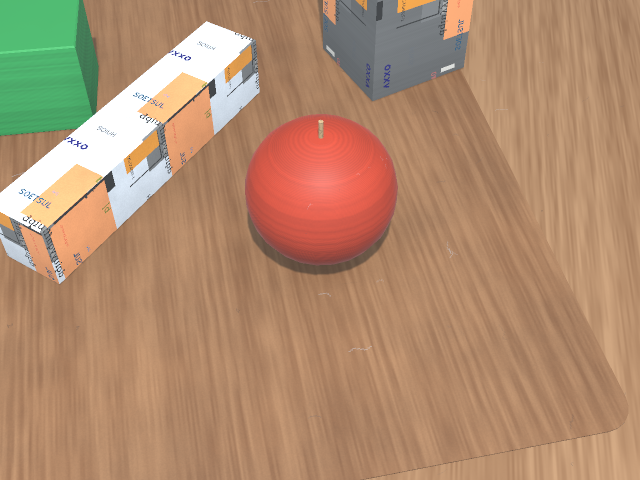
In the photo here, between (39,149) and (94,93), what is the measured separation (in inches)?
2.06

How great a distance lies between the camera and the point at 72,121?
1.807 feet

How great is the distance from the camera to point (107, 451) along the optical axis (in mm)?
408

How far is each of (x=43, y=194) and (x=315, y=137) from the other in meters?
0.146

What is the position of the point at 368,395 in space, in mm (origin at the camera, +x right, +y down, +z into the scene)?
(23, 75, 427)

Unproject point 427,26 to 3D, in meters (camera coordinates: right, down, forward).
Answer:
(0.067, -0.133, 0.551)

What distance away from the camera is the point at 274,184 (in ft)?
1.427

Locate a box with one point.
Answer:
(126,151)

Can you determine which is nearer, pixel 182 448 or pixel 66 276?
pixel 182 448

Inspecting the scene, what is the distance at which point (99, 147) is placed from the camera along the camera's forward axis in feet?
1.583

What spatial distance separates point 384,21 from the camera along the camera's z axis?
1.737 feet

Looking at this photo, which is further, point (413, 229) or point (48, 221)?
point (413, 229)

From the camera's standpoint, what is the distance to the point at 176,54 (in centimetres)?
53.8

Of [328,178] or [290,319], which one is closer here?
[328,178]

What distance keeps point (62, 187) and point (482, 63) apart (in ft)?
0.973

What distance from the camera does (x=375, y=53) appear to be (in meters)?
0.544

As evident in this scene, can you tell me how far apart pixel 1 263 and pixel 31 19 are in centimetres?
15.2

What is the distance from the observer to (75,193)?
45.9 cm
